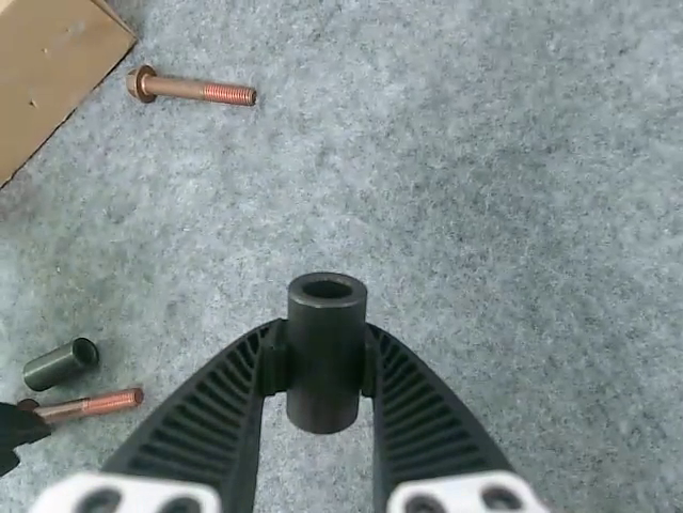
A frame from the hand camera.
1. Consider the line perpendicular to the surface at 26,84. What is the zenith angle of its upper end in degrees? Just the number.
89
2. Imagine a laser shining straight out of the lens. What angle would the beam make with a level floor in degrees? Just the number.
72
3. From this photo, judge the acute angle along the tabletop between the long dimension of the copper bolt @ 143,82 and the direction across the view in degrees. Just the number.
9
